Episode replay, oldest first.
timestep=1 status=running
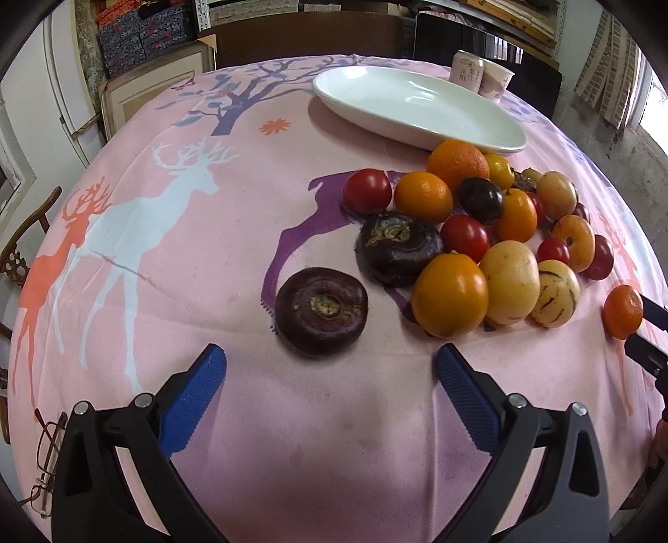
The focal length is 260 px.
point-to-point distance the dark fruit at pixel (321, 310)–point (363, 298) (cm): 2.0
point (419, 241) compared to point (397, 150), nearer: point (419, 241)
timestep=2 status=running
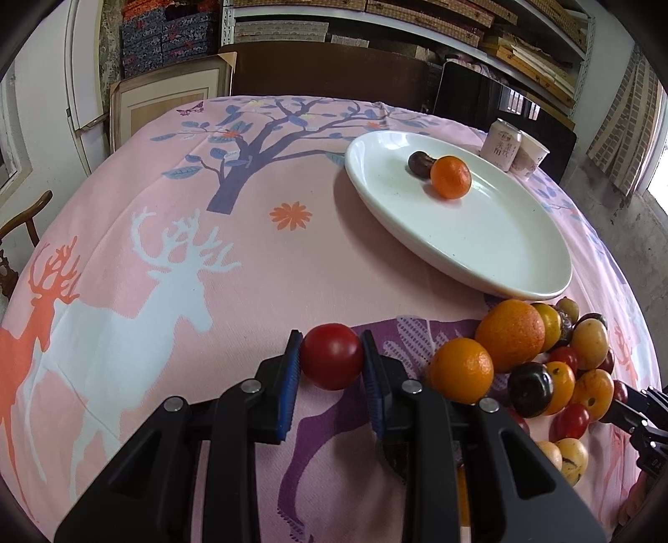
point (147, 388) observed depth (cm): 9.8
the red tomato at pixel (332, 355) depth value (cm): 10.1
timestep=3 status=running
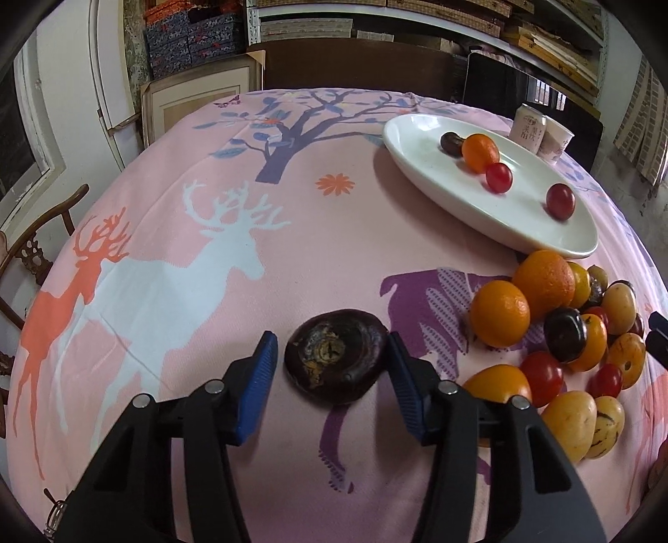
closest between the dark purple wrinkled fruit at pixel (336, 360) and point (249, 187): dark purple wrinkled fruit at pixel (336, 360)
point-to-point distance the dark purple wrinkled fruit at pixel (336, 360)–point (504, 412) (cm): 6.9
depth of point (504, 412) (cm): 6.0
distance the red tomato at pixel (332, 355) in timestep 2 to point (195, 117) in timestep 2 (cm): 45.5
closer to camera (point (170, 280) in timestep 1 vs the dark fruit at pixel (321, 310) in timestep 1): dark fruit at pixel (321, 310) in timestep 1
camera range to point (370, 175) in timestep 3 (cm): 21.7
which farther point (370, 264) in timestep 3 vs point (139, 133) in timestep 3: point (139, 133) in timestep 3
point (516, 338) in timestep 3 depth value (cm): 10.3
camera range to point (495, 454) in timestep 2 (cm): 4.4
